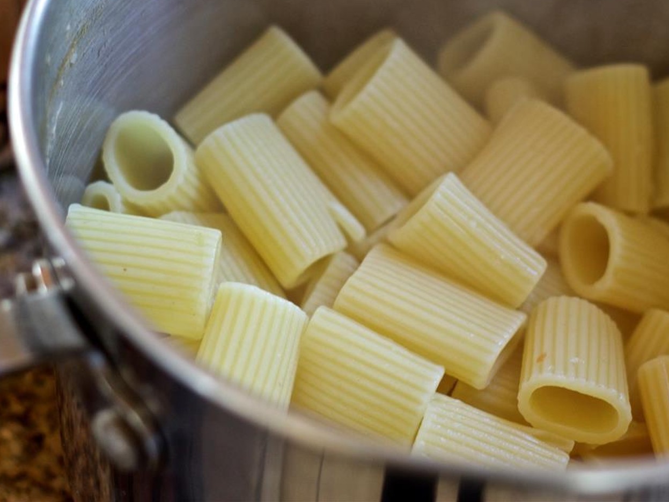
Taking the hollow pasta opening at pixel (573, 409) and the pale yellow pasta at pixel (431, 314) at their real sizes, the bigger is the pale yellow pasta.
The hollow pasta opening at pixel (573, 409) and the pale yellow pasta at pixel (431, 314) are four centimetres apart.
